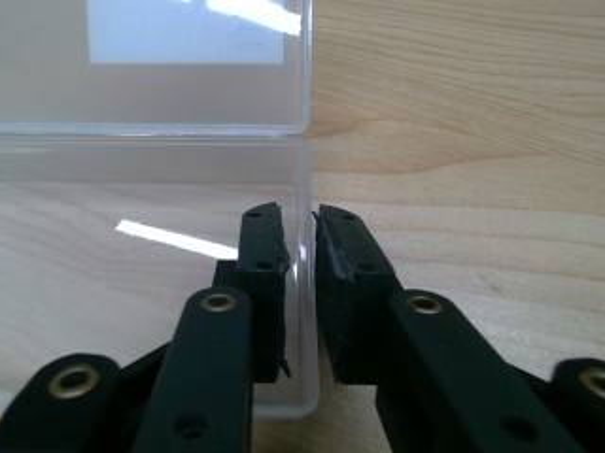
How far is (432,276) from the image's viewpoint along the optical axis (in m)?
0.119

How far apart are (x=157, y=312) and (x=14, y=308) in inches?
1.55

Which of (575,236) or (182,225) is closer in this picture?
(182,225)

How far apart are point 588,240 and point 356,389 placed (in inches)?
3.34

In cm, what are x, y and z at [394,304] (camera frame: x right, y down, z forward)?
(1.5, 1.3, 7.2)

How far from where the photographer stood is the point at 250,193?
0.371 ft

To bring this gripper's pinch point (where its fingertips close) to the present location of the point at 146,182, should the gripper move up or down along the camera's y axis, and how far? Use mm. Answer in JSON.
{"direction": "up", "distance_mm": 19}

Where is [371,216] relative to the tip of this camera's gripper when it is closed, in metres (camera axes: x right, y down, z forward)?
(0.022, -0.010, 0.014)

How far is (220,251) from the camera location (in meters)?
0.100

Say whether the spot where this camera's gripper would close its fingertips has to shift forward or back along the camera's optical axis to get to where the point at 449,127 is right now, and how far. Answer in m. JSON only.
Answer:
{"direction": "forward", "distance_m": 0.035}

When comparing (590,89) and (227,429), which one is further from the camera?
(590,89)

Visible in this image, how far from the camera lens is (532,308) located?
117 mm

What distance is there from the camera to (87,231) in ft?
0.383

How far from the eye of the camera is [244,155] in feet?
0.402

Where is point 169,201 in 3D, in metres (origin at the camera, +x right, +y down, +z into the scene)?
(-0.036, -0.007, 0.109)

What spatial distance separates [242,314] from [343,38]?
0.139 m

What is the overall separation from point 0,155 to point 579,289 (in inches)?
6.78

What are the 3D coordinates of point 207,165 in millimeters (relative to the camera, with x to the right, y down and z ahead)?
(-28, -18, 119)

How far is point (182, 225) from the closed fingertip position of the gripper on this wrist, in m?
0.031

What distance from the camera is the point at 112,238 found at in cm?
11.6

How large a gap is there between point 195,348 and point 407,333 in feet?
0.106

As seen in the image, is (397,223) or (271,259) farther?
(397,223)

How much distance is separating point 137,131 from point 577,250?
0.138 meters

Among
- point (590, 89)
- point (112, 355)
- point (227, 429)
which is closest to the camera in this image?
point (227, 429)

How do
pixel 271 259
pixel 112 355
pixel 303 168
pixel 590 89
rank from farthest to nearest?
pixel 590 89
pixel 303 168
pixel 112 355
pixel 271 259

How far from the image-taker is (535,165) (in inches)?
5.58

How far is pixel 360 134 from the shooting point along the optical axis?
143mm
